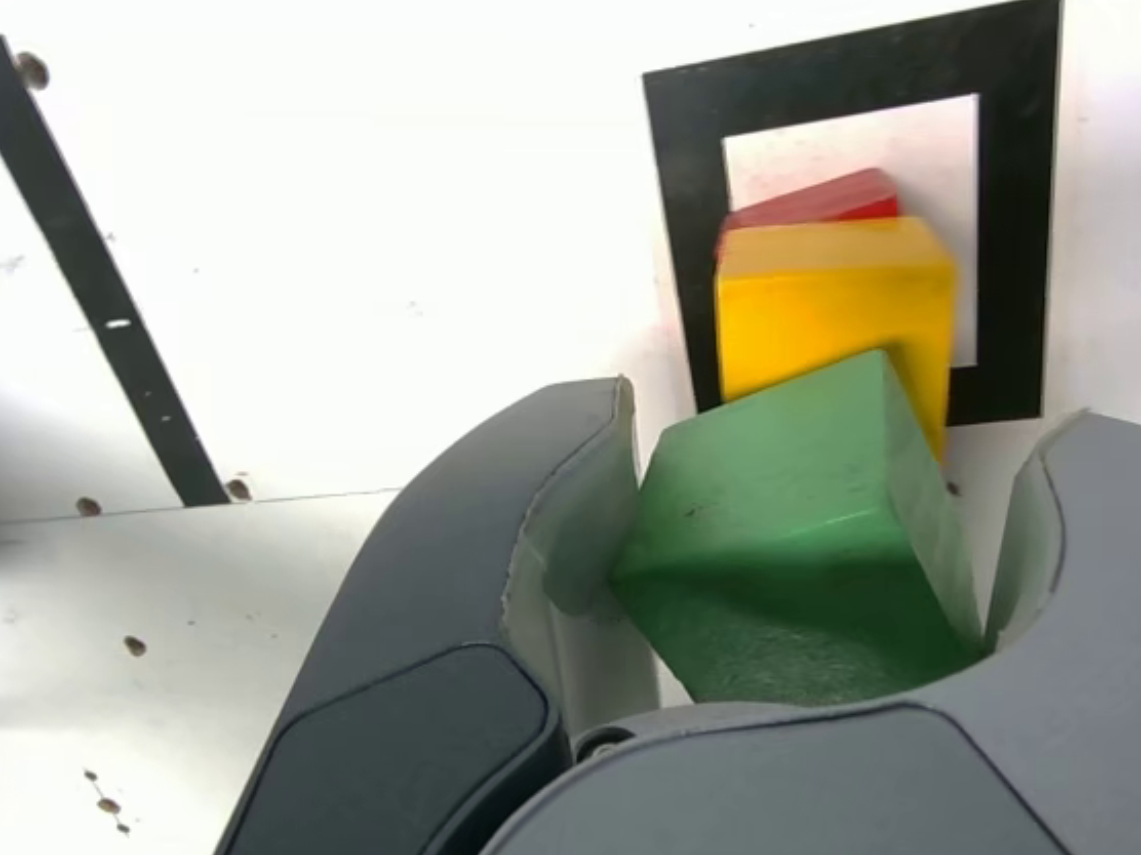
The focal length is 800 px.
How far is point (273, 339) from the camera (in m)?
0.249
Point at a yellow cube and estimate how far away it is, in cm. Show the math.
Location: (828, 292)
Edge pixels: (718, 327), (950, 338)
Apparent size = √((950 - 718)² + (338 - 327)²) = 232 px
True size ≈ 4.0 cm
Depth = focal length × true size / apparent size = 800 × 4.0 / 232 = 13.8 cm
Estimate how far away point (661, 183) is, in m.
0.211
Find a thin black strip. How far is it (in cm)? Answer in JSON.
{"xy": [33, 144], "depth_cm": 23.0}
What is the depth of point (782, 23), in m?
0.189
